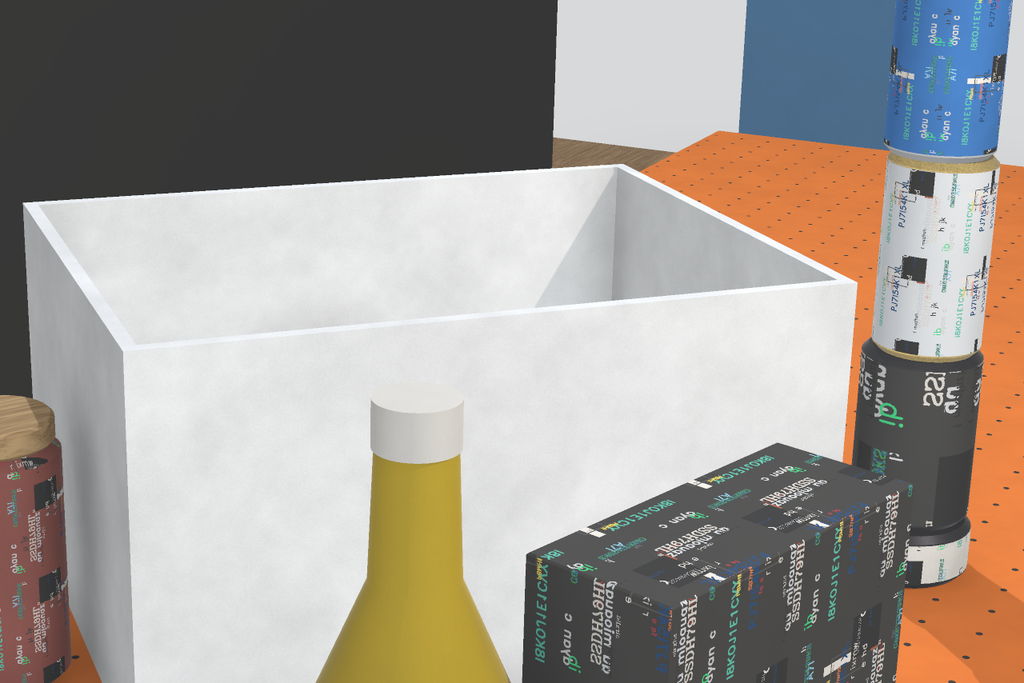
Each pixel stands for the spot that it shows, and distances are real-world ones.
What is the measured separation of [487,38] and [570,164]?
310.4 centimetres

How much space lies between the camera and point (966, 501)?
122.3 cm

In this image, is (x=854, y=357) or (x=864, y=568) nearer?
(x=864, y=568)

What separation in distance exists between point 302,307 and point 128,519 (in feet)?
1.108

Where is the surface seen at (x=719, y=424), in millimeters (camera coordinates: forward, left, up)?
(1063, -112, -45)

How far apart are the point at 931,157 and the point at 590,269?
0.920ft

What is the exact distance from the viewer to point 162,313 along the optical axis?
123.2cm

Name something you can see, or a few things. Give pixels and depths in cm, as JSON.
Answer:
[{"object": "can", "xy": [934, 258], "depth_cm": 115.7}]

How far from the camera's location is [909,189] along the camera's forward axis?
1154 millimetres

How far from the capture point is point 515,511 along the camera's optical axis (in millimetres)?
1030

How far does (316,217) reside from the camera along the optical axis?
1252mm

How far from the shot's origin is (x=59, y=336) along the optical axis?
110.0cm

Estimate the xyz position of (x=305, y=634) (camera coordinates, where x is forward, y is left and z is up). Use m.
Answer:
(1.005, 0.106, -0.150)

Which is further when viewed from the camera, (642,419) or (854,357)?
(854,357)

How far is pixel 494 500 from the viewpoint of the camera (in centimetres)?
102.4

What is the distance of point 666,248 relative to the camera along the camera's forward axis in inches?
49.84

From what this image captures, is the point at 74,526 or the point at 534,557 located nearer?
the point at 534,557

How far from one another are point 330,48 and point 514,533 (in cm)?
113.8
